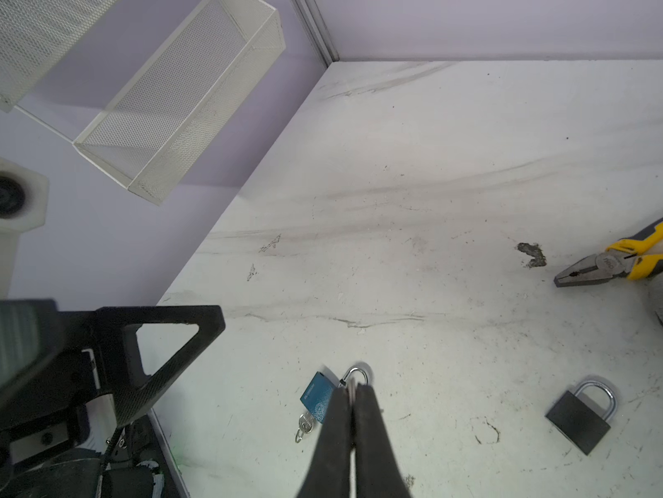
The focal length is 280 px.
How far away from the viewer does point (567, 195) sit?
0.287 meters

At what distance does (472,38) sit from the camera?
443 mm

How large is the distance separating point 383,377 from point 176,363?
21.1 centimetres

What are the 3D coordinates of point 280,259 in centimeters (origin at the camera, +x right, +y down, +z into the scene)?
(-8.0, 1.4, 45.6)

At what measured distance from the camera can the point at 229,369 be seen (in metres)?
0.412

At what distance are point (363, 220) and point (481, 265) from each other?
0.170 metres

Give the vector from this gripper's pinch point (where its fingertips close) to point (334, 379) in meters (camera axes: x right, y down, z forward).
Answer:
(-0.001, 0.095, 0.237)

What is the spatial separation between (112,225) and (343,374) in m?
0.473

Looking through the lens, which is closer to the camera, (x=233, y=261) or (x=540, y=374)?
(x=540, y=374)

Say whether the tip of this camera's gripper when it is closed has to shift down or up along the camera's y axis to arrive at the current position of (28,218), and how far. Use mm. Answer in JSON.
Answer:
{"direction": "up", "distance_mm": 64}

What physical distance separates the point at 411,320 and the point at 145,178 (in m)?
0.381

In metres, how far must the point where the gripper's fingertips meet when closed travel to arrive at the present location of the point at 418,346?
0.230

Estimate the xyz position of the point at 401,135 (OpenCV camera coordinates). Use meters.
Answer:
(0.115, -0.174, 0.443)

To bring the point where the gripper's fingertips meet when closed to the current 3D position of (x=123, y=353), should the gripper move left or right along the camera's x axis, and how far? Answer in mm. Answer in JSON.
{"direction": "left", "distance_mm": 128}

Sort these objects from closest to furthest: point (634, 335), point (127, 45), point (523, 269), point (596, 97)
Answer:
point (634, 335)
point (523, 269)
point (596, 97)
point (127, 45)

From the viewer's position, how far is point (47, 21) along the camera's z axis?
31.6 cm

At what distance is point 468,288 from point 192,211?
53.9 cm

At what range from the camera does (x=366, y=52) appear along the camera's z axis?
0.607 metres

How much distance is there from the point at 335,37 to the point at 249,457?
749mm

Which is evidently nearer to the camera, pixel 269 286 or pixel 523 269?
pixel 523 269

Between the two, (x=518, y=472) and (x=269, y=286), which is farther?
(x=269, y=286)

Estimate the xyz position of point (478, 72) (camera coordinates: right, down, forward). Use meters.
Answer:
(0.234, -0.263, 0.420)

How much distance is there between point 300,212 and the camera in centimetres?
48.0

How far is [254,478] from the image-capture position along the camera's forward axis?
330mm

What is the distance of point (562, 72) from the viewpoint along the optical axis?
0.349 m

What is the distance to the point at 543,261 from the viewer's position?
274 millimetres

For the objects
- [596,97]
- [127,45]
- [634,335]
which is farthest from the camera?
[127,45]
